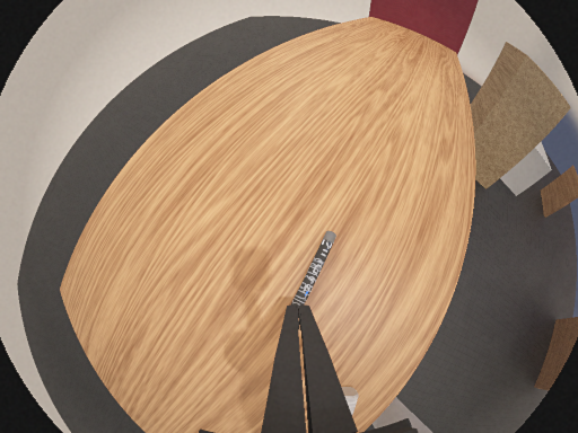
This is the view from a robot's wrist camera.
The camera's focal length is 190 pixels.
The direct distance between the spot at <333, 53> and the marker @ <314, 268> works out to 50.9 centimetres.
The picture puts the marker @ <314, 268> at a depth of 17.8 centimetres.
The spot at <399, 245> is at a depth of 19.1 centimetres.
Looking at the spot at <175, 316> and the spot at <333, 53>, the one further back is the spot at <333, 53>.
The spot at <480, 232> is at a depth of 90.4 centimetres.
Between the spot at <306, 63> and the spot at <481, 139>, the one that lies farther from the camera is the spot at <481, 139>.
